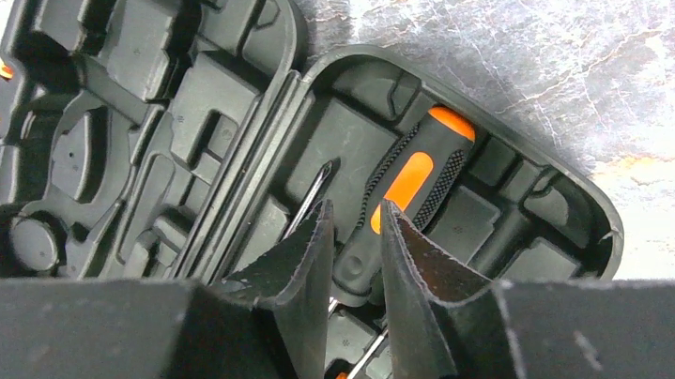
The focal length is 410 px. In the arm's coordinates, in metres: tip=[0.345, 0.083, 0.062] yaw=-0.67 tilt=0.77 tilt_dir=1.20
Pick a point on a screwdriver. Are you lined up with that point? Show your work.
Screwdriver: at (413, 178)
Going straight down, the gripper lands at: (376, 190)
Offset right in the picture ≈ 0.016 m
Offset up in the picture ≈ 0.007 m
Picture right, in the arm's axes = (cos(yaw), sin(yaw)) = (cos(-0.67), sin(-0.67)) = (0.784, -0.621)
Picture up, in the arm's axes = (-sin(yaw), cos(yaw)) = (0.621, 0.784)
Move = offset right × picture right + offset up × picture up = 0.016 × (0.784, -0.621) + 0.007 × (0.621, 0.784) = (0.017, -0.004) m
New position = tip + move = (0.345, 0.083) + (0.017, -0.004) = (0.362, 0.079) m
Distance to move = √(0.017² + (-0.004)²) = 0.017 m
Lined up (within 0.02 m)? 0.017 < 0.02, so yes
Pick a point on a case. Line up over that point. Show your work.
Case: at (161, 142)
Going straight down, the gripper lands at: (376, 190)
Offset right in the picture ≈ -0.128 m
Offset up in the picture ≈ 0.016 m
Picture right, in the arm's axes = (cos(yaw), sin(yaw)) = (cos(-0.67), sin(-0.67)) = (0.784, -0.621)
Picture up, in the arm's axes = (-sin(yaw), cos(yaw)) = (0.621, 0.784)
Move = offset right × picture right + offset up × picture up = -0.128 × (0.784, -0.621) + 0.016 × (0.621, 0.784) = (-0.090, 0.092) m
New position = tip + move = (0.345, 0.083) + (-0.090, 0.092) = (0.255, 0.175) m
Distance to move = √((-0.090)² + 0.092²) = 0.129 m
Already lined up (within 0.02 m)? 0.129 ≥ 0.02, so no
